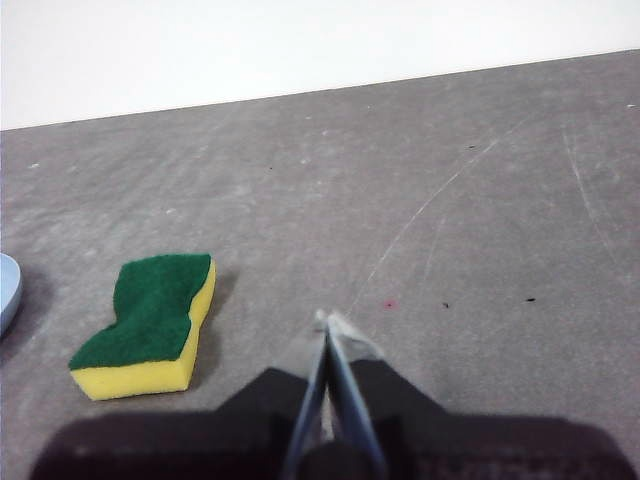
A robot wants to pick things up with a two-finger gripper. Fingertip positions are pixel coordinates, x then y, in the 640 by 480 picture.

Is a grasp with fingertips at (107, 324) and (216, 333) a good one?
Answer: Yes

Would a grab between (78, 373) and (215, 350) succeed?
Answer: Yes

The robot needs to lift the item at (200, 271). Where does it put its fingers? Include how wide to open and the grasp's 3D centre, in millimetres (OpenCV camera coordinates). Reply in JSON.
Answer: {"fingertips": [[106, 323], [220, 327]], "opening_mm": 89, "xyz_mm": [-115, 60, 313]}

